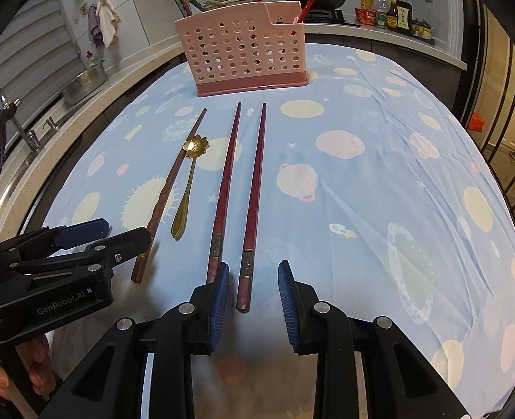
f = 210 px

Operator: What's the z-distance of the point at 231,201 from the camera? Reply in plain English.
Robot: It's 6.5 in away.
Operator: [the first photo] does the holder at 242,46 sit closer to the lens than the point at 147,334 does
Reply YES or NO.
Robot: NO.
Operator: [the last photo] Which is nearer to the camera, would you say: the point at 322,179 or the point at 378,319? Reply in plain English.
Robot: The point at 378,319 is closest.
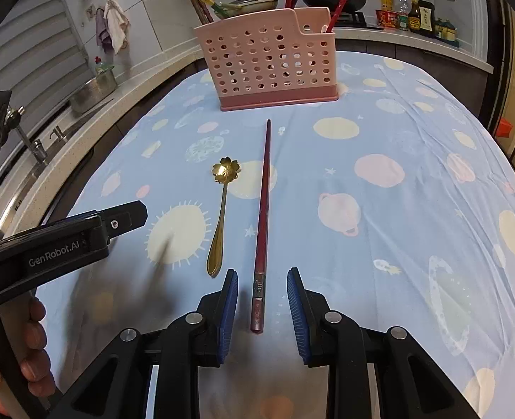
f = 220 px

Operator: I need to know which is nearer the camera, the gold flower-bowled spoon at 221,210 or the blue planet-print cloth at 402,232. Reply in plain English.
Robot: The blue planet-print cloth, I think.
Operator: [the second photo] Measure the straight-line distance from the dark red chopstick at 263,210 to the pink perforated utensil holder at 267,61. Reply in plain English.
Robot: Close to 8.4 in.
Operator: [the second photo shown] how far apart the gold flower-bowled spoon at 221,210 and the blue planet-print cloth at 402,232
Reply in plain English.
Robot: Roughly 5.9 in in a straight line.
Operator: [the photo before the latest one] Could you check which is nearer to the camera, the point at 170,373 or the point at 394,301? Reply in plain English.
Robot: The nearer one is the point at 170,373.
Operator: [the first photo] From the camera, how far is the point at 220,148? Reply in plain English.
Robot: Depth: 8.2 in.
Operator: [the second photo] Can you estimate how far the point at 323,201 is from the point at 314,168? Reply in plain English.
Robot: Straight line: 1.6 in.
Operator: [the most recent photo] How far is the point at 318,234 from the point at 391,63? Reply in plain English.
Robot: About 19.5 in, straight-line.
